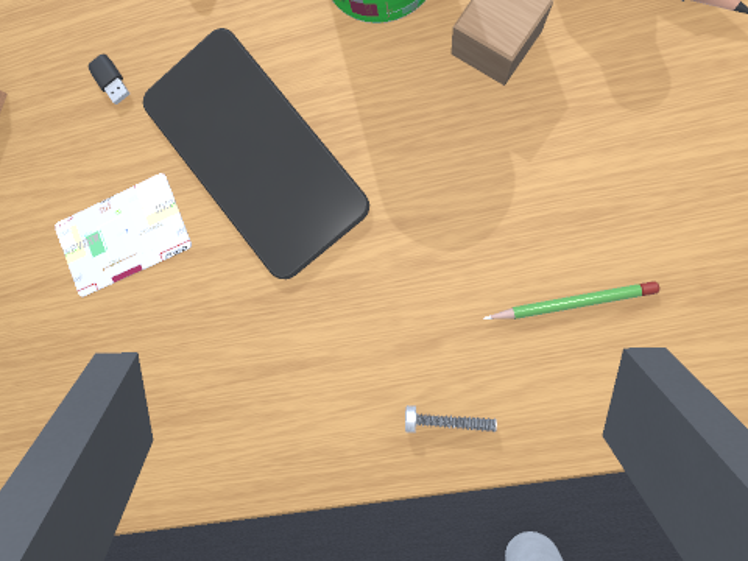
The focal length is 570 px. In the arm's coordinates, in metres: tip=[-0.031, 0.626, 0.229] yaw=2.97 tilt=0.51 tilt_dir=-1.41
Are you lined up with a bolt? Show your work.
Bolt: at (444, 421)
Spot straight below the gripper: (415, 335)
Error right in the picture ≈ 0.017 m
Error up in the picture ≈ -0.049 m
Picture right, in the arm's axes = (cos(yaw), sin(yaw)) = (cos(2.97), sin(2.97)) = (-0.985, 0.171)
Picture up, in the arm's axes = (-sin(yaw), cos(yaw)) = (-0.171, -0.985)
Move = error right × picture right + error up × picture up = 0.017 × (-0.985, 0.171) + (-0.049) × (-0.171, -0.985) = (-0.008, 0.051) m
Goal = tip + move = (-0.031, 0.626) + (-0.008, 0.051) = (-0.039, 0.677) m
Length of the move = √((-0.008)² + 0.051²) = 0.052 m
Lined up (within 0.02 m)? 0.052 ≥ 0.02, so no
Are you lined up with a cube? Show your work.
Cube: at (497, 35)
Spot straight below the gripper: (415, 335)
Error right in the picture ≈ 0.047 m
Error up in the picture ≈ 0.161 m
Picture right, in the arm's axes = (cos(yaw), sin(yaw)) = (cos(2.97), sin(2.97)) = (-0.985, 0.171)
Picture up, in the arm's axes = (-sin(yaw), cos(yaw)) = (-0.171, -0.985)
Move = error right × picture right + error up × picture up = 0.047 × (-0.985, 0.171) + 0.161 × (-0.171, -0.985) = (-0.074, -0.151) m
Goal = tip + move = (-0.031, 0.626) + (-0.074, -0.151) = (-0.105, 0.475) m
Length of the move = √((-0.074)² + (-0.151)²) = 0.168 m
Lined up (within 0.02 m)? 0.168 ≥ 0.02, so no
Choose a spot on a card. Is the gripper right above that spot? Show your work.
Card: at (123, 236)
Spot straight below the gripper: (415, 335)
Error right in the picture ≈ -0.190 m
Error up in the picture ≈ 0.066 m
Picture right, in the arm's axes = (cos(yaw), sin(yaw)) = (cos(2.97), sin(2.97)) = (-0.985, 0.171)
Picture up, in the arm's axes = (-sin(yaw), cos(yaw)) = (-0.171, -0.985)
Move = error right × picture right + error up × picture up = -0.190 × (-0.985, 0.171) + 0.066 × (-0.171, -0.985) = (0.176, -0.098) m
Goal = tip + move = (-0.031, 0.626) + (0.176, -0.098) = (0.145, 0.528) m
Length of the move = √(0.176² + (-0.098)²) = 0.201 m
Lined up (within 0.02 m)? 0.201 ≥ 0.02, so no
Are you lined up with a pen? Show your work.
Pen: at (578, 301)
Spot straight below the gripper: (415, 335)
Error right in the picture ≈ 0.091 m
Error up in the picture ≈ 0.019 m
Picture right, in the arm's axes = (cos(yaw), sin(yaw)) = (cos(2.97), sin(2.97)) = (-0.985, 0.171)
Picture up, in the arm's axes = (-sin(yaw), cos(yaw)) = (-0.171, -0.985)
Move = error right × picture right + error up × picture up = 0.091 × (-0.985, 0.171) + 0.019 × (-0.171, -0.985) = (-0.093, -0.003) m
Goal = tip + move = (-0.031, 0.626) + (-0.093, -0.003) = (-0.124, 0.623) m
Length of the move = √((-0.093)² + (-0.003)²) = 0.093 m
Lined up (within 0.02 m)? 0.093 ≥ 0.02, so no
